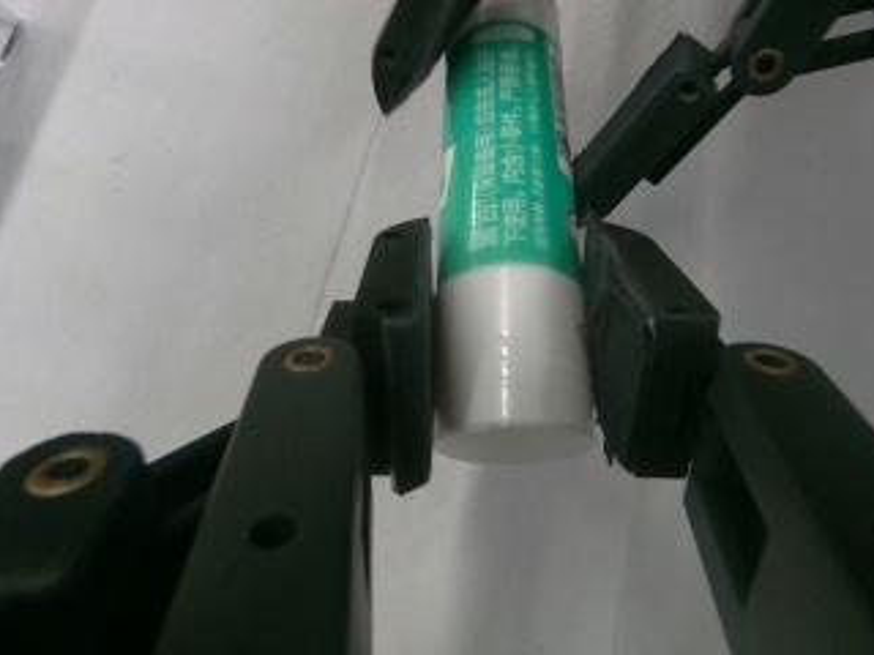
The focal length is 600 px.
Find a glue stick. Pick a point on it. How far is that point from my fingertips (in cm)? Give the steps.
Where the fingertips would meet: at (492, 301), depth ≈ 10.8 cm
Glue stick: at (509, 301), depth ≈ 8.5 cm
Ahead = object depth − fingertip depth = 8.5 − 10.8 = -2.3 cm
Right of the fingertips ≈ 0.1 cm
Down from the fingertips ≈ 0.1 cm
Distance = √(ahead² + right² + down²) = √((-2.3)² + 0.1² + 0.1²) = 2.3 cm
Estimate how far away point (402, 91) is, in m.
0.110
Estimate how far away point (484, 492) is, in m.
0.145
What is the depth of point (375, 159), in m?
0.171
